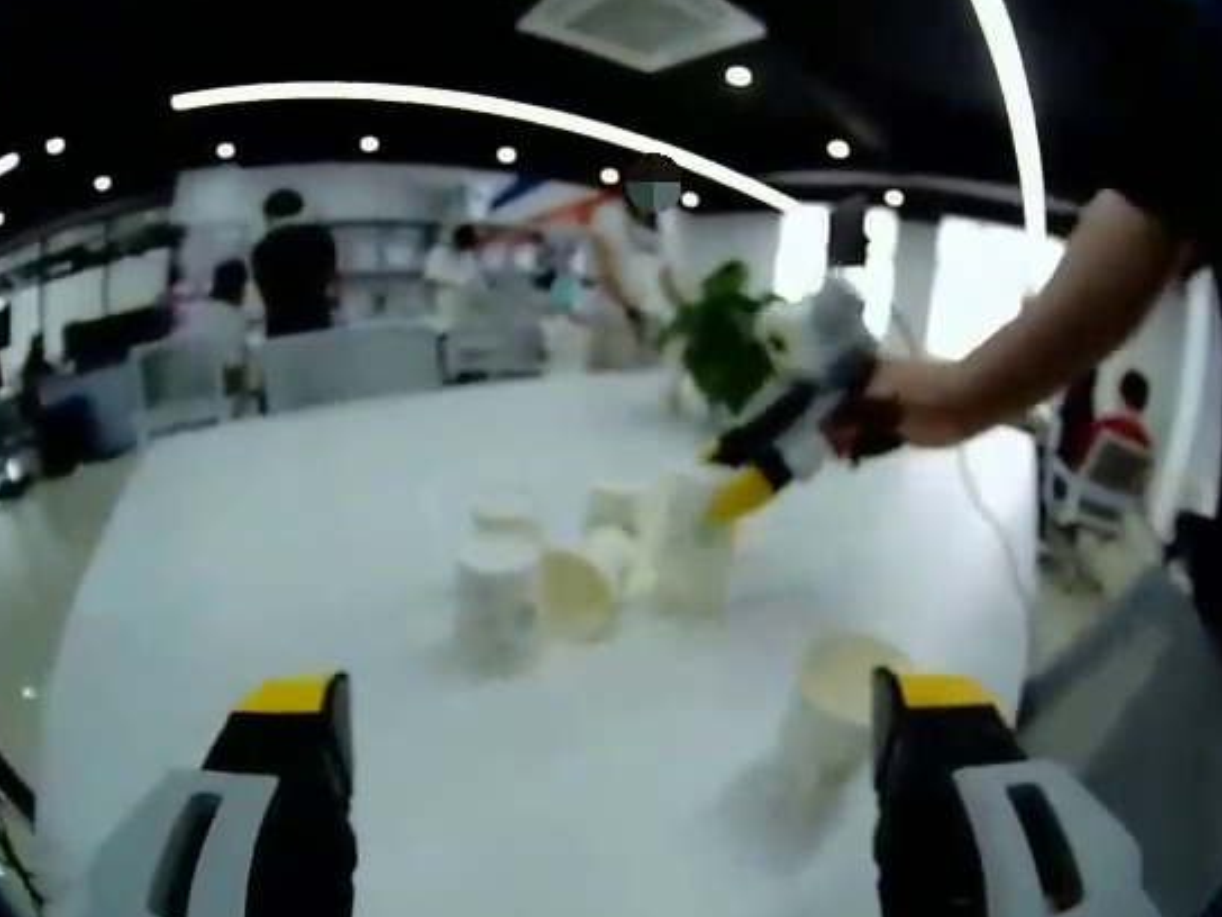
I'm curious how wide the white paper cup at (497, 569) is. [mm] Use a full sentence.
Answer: The estimated width of the white paper cup at (497, 569) is 51 mm.
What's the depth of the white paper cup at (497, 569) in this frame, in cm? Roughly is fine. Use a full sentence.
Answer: Looking through the camera, the white paper cup at (497, 569) is about 28 cm away.
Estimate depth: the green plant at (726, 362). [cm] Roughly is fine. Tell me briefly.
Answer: The depth of the green plant at (726, 362) is 79 cm.
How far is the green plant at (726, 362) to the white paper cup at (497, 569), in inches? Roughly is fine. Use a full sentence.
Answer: The vector from the green plant at (726, 362) to the white paper cup at (497, 569) has a length of 25 in.
